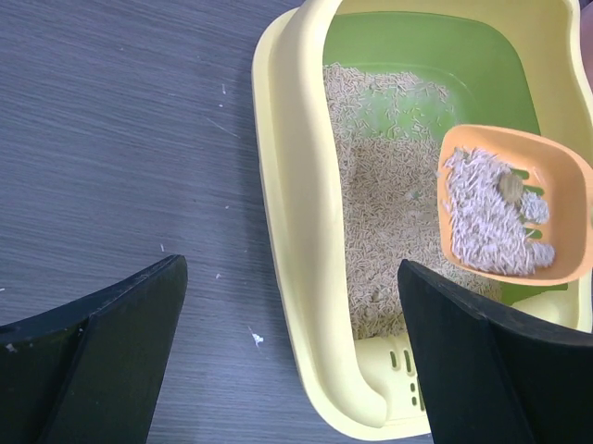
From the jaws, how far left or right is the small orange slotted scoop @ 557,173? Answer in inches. Roughly 6.8 in right for the small orange slotted scoop @ 557,173.
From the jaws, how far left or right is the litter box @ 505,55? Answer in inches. Roughly 7.8 in right for the litter box @ 505,55.
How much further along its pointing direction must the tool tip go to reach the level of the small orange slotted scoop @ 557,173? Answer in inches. Looks like 3.7 in.
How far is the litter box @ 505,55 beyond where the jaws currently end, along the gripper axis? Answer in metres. 0.254 m.
